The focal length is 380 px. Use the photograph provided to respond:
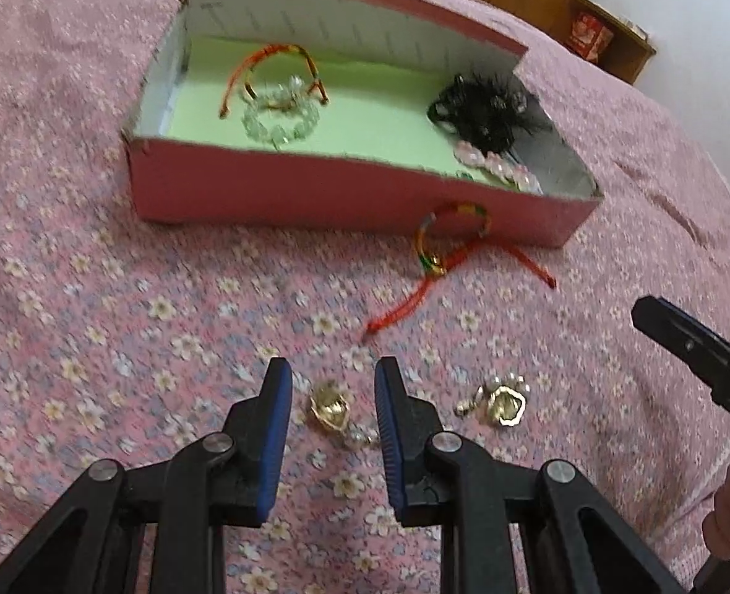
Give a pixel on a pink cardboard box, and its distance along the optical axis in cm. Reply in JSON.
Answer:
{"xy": [274, 192], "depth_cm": 14.8}

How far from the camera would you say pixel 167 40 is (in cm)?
15.3

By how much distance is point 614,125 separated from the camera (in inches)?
17.32

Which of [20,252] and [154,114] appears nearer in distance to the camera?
[20,252]

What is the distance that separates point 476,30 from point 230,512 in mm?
324

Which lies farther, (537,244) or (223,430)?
(537,244)

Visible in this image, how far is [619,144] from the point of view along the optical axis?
423 millimetres

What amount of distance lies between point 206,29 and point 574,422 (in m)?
0.33

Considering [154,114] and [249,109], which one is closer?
[154,114]

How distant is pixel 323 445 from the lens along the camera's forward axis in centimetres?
13.2

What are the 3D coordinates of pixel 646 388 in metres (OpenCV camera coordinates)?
(0.189, 0.063, 0.197)

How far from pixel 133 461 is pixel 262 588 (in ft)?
0.20

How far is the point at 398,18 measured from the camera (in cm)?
22.3

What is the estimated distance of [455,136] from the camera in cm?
27.1

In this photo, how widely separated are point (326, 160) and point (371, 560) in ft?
0.49

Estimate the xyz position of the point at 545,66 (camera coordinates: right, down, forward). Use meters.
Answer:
(0.290, -0.349, 0.464)

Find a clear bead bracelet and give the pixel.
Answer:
(281, 121)

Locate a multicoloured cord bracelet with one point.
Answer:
(451, 236)

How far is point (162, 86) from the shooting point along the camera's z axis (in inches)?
6.39

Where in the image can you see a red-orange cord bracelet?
[274,62]

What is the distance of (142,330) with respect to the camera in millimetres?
128
